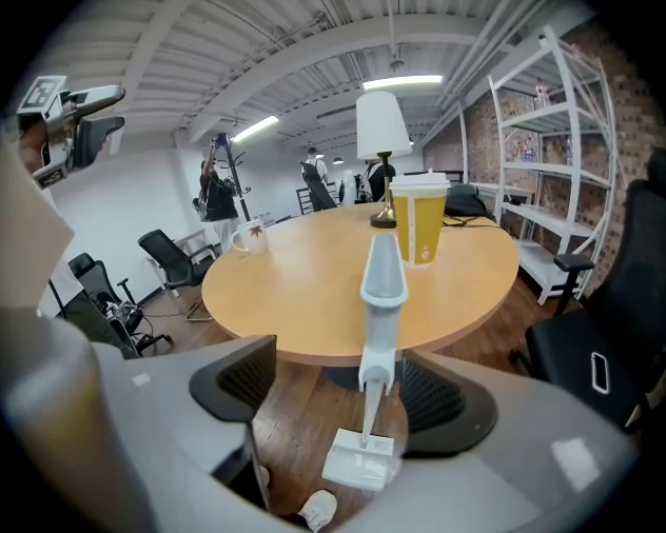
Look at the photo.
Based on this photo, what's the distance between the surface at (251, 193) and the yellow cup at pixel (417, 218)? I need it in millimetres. 4906 mm
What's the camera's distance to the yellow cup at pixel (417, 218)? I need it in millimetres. 191 mm
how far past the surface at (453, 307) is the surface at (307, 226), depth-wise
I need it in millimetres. 460 mm
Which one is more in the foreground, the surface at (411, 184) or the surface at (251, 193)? the surface at (411, 184)
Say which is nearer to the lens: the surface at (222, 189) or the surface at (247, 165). the surface at (222, 189)
